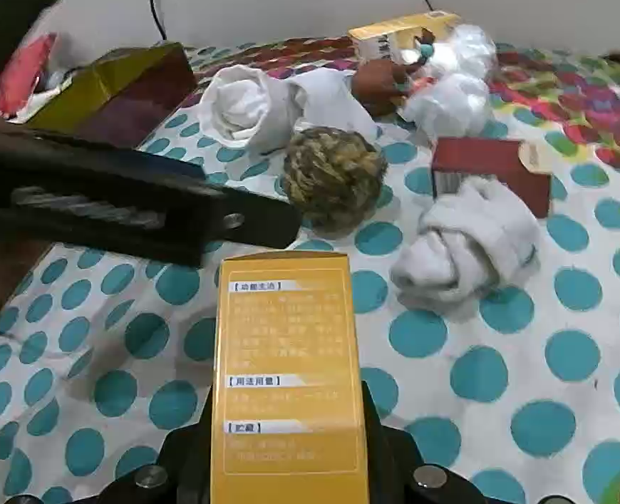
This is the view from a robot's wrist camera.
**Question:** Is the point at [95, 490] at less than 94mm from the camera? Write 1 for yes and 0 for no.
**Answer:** 0

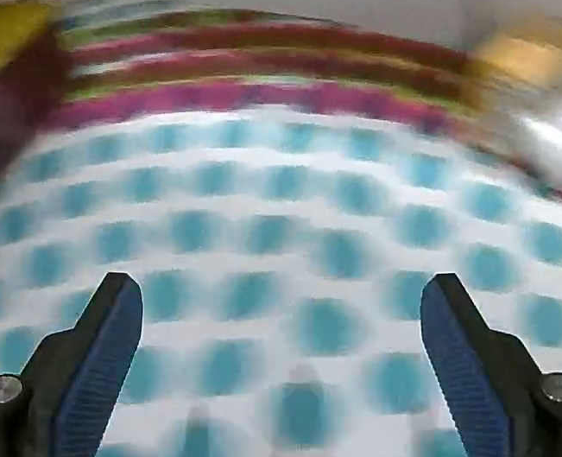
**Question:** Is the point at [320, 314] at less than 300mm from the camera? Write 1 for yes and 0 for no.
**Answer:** 1

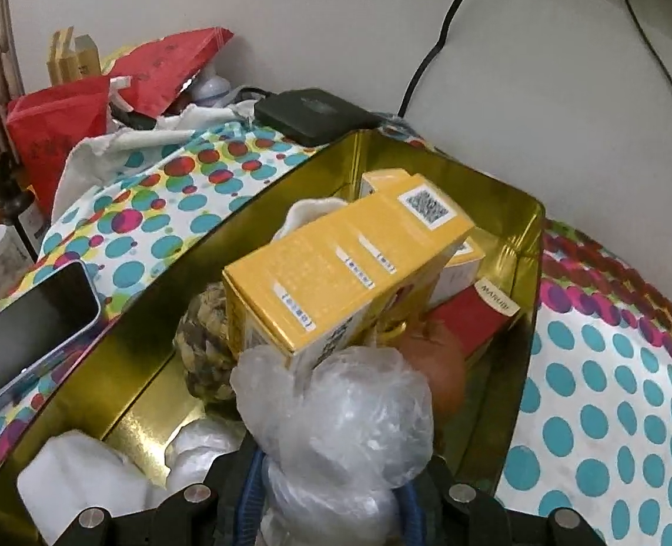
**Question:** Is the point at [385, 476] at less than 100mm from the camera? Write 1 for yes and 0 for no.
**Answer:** 1

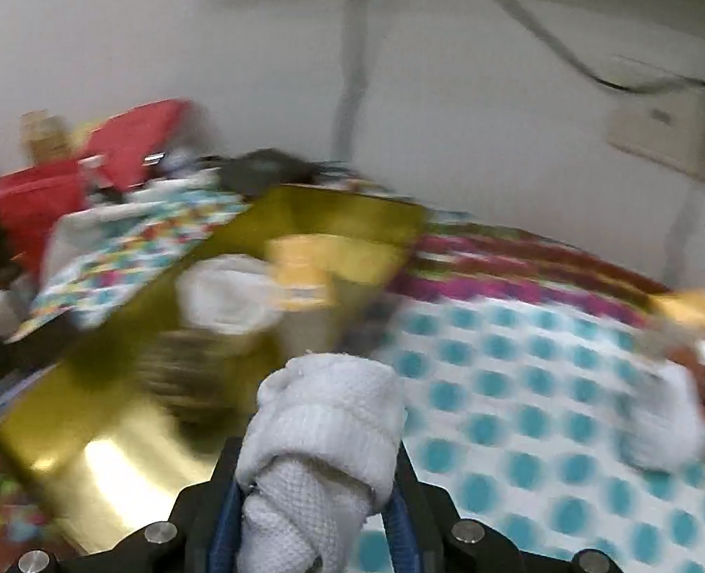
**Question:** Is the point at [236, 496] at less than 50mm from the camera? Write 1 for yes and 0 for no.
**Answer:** 0

